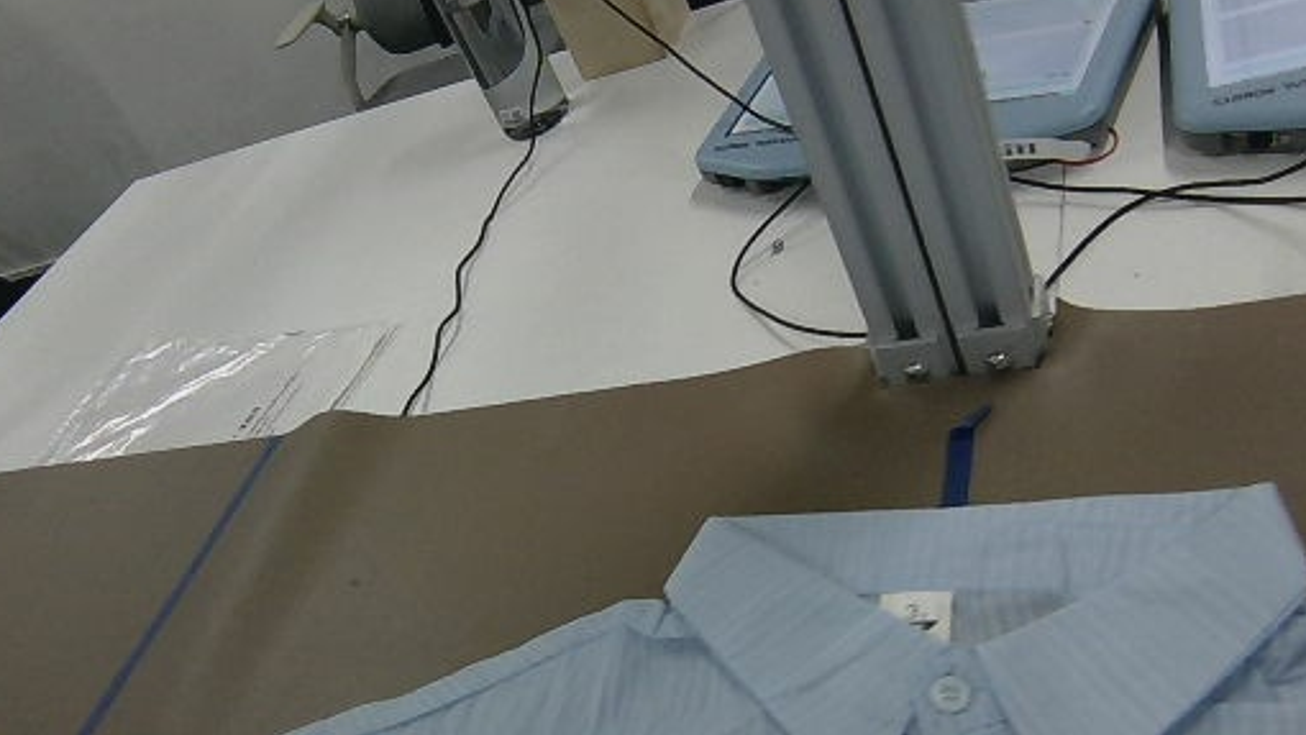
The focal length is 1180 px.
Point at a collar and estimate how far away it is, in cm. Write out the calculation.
Position in the image: (1176, 580)
Opposite edges: (720, 665), (1274, 631)
Span in pixels = √((1274 - 720)² + (665 - 631)²) = 555 px
Actual span ≈ 17.7 cm
Distance from the camera = focal length × actual span / span in pixels = 1180 × 17.7 / 555 = 37.6 cm
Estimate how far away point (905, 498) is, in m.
0.450
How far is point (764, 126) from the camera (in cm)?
87.1
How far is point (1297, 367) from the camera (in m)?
0.416
